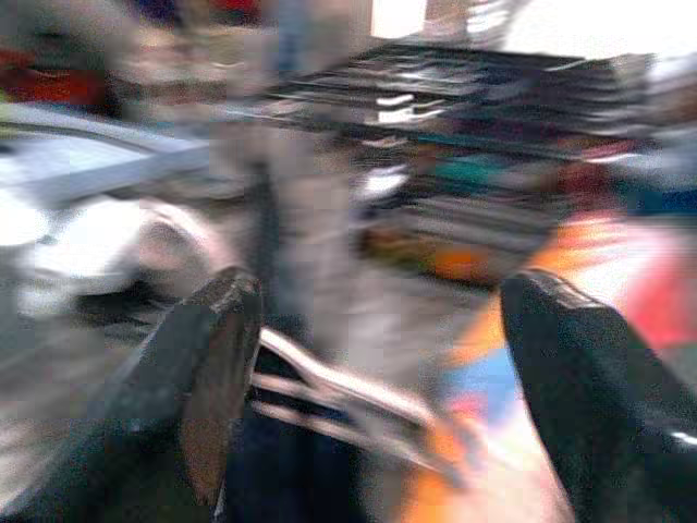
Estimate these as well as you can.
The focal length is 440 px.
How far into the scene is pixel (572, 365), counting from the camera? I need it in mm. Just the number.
69
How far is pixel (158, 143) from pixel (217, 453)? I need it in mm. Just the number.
947
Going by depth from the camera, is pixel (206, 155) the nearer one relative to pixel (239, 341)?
no
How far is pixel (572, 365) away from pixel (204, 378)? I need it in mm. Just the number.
57
